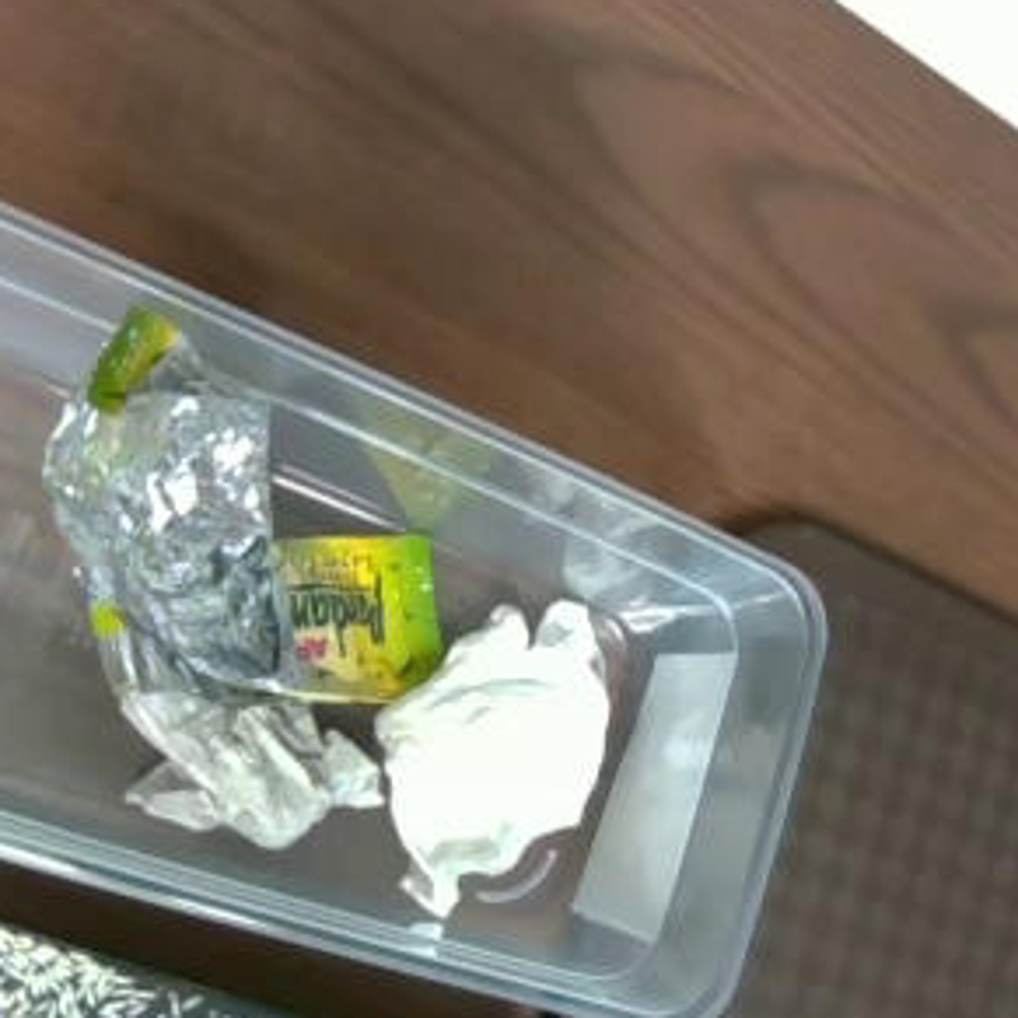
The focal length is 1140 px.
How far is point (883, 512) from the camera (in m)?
0.457
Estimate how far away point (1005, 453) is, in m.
0.484
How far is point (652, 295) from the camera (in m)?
0.427
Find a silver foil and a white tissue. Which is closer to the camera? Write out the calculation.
Silver foil: pixel (155, 467), depth ≈ 27.5 cm
White tissue: pixel (491, 736), depth ≈ 35.2 cm
Comparison: 27.5 < 35.2
Closer to the camera: silver foil
